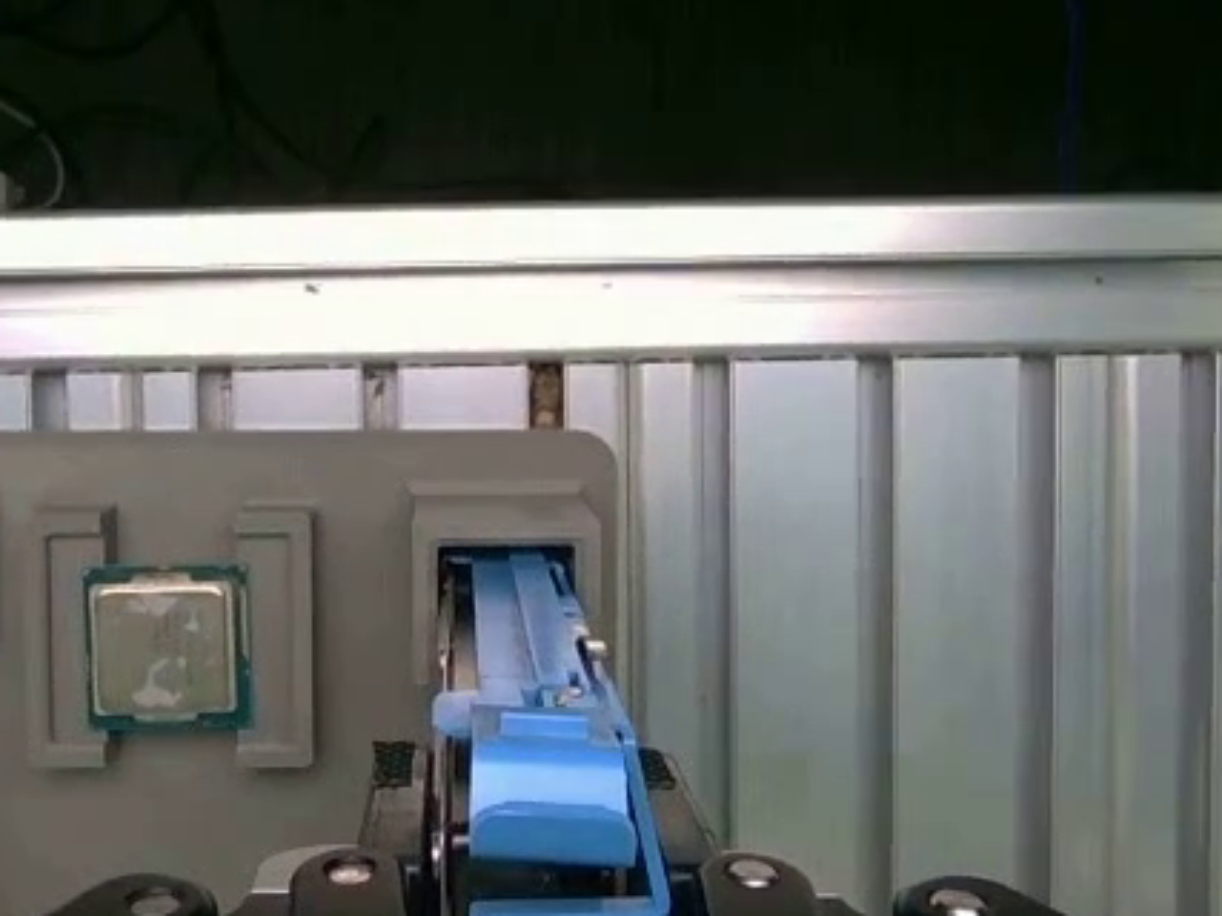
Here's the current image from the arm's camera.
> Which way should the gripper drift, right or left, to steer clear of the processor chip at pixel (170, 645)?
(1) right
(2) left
(1) right
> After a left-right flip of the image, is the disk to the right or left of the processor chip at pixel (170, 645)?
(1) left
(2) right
(1) left
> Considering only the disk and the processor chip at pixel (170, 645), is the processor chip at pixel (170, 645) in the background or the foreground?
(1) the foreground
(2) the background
(2) the background
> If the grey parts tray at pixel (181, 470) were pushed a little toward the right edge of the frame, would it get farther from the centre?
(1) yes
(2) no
(2) no
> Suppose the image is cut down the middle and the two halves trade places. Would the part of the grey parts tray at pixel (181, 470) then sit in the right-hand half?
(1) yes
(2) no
(1) yes
